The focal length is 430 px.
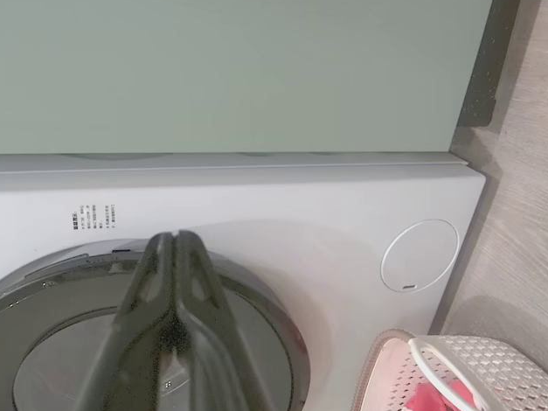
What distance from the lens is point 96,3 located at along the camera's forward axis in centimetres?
37.9

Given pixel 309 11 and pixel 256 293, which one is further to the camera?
pixel 256 293

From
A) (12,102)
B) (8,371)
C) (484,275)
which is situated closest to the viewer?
(12,102)

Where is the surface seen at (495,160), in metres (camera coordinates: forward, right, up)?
(0.647, 0.288, 0.059)

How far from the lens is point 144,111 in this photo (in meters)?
0.44

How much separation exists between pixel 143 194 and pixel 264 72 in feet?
0.60

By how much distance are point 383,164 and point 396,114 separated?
0.223ft

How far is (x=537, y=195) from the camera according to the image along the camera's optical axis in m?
0.59

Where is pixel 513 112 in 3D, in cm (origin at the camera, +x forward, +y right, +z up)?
(61.8, 29.6, 11.7)

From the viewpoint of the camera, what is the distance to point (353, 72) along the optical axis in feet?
1.64

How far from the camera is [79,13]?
377 millimetres

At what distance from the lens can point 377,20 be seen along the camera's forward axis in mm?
485

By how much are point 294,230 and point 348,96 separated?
166 millimetres

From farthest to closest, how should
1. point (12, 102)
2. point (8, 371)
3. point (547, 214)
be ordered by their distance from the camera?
point (547, 214) → point (8, 371) → point (12, 102)

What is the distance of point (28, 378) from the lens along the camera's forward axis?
504 millimetres

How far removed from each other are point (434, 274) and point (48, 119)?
1.797ft

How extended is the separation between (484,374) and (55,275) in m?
0.48

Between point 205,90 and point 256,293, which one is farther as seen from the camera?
point 256,293

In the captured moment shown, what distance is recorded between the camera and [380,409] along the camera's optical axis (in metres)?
0.68

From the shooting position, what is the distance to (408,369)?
65.1 centimetres

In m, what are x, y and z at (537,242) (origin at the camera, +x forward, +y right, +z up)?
(0.591, 0.310, -0.045)

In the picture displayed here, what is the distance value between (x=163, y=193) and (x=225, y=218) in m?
0.08

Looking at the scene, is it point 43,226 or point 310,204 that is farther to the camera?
point 310,204
